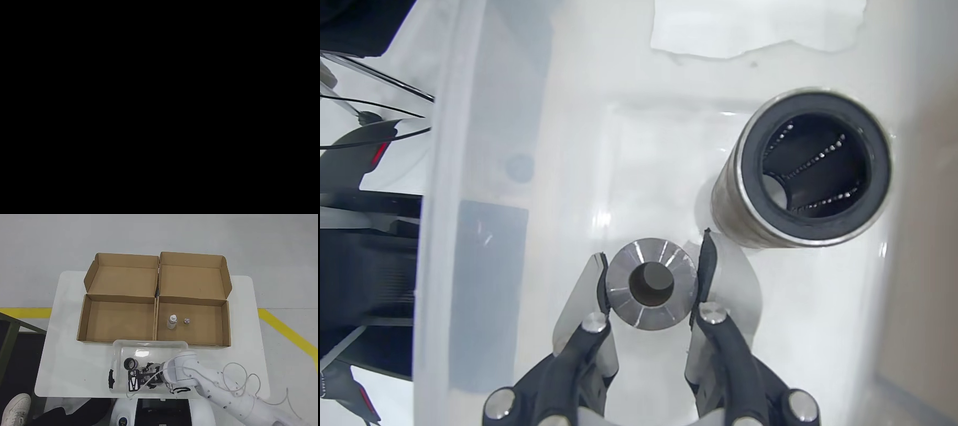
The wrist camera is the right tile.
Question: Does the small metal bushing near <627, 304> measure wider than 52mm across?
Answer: No

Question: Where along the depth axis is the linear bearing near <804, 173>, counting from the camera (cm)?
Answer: Roughly 11.9cm.

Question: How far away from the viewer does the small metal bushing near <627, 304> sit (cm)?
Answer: Roughly 10.5cm from the viewpoint.

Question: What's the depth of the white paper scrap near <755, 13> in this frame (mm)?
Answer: Maybe 149mm.

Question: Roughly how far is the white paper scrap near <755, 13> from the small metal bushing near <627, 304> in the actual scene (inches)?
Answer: roughly 7.2in

